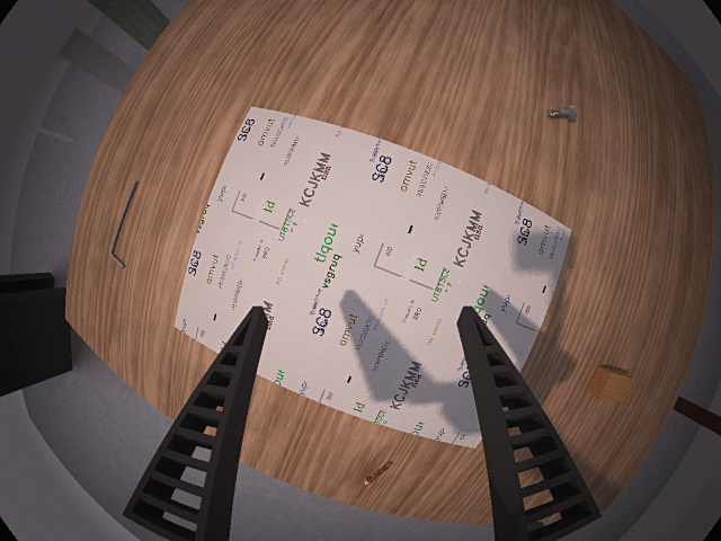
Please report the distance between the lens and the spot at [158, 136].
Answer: 8.0 in
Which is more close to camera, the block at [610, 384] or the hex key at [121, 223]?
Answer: the block
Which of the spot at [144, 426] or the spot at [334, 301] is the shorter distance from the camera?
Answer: the spot at [334, 301]
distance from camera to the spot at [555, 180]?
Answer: 7.1 in
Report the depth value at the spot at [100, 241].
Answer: 8.3 in
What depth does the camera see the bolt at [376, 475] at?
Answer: 7.6 in
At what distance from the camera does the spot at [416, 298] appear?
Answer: 7.6 in
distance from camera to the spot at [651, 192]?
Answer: 6.7 in
